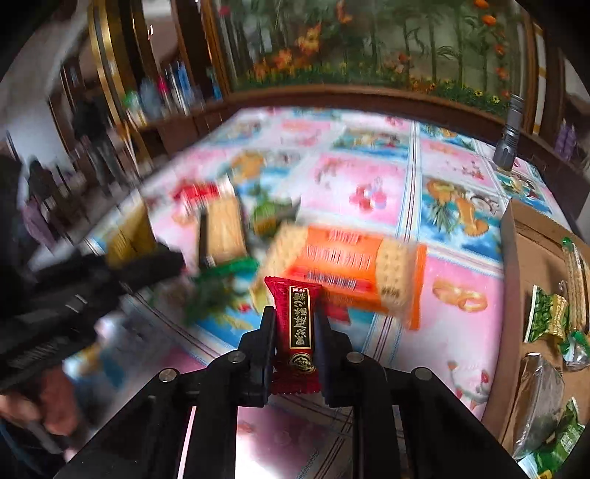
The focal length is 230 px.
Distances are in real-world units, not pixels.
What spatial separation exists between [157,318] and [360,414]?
178 mm

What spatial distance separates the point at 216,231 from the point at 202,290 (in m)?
0.06

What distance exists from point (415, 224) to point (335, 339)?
0.16m

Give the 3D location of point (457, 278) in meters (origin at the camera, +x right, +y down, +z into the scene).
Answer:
(0.137, 0.020, 0.150)

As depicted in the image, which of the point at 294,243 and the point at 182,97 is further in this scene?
the point at 182,97

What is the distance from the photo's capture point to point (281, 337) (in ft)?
0.34

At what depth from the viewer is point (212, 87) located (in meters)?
1.12

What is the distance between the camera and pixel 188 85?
1.11m

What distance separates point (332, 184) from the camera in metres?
0.25

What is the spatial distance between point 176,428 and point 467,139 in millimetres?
580

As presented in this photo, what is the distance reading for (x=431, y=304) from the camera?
0.462ft

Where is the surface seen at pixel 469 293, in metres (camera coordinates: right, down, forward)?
(0.143, 0.031, 0.139)

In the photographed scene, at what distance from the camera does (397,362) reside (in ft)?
0.40

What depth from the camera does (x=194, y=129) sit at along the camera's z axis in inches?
47.81

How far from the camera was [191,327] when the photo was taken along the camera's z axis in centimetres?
15.8

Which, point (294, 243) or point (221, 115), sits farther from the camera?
point (221, 115)

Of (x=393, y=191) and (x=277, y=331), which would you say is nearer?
(x=277, y=331)
